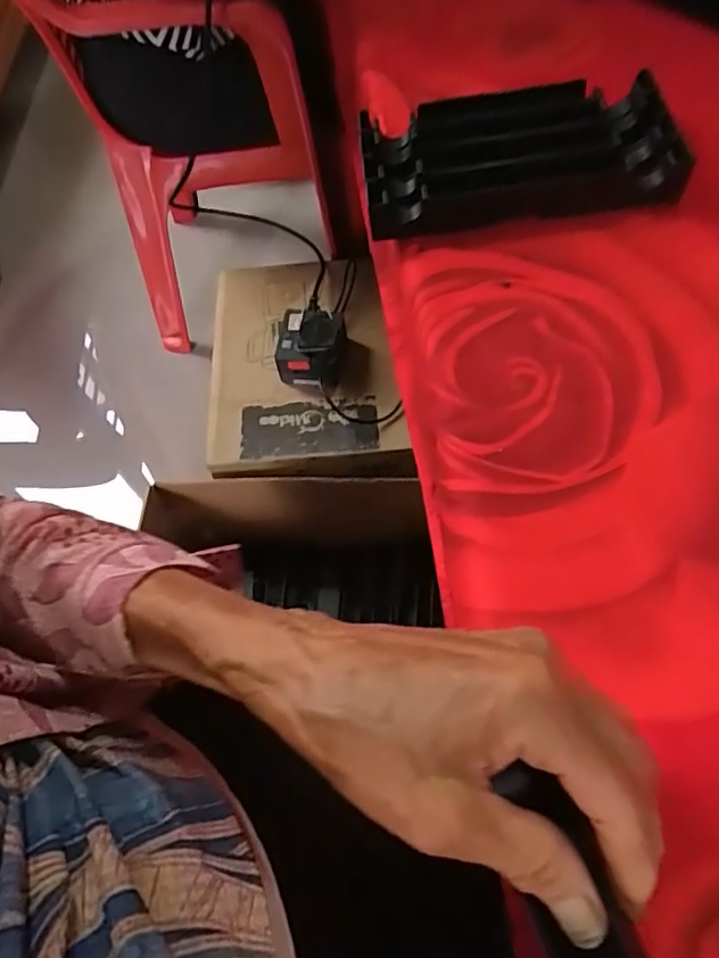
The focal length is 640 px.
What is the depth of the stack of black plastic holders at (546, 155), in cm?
43.5
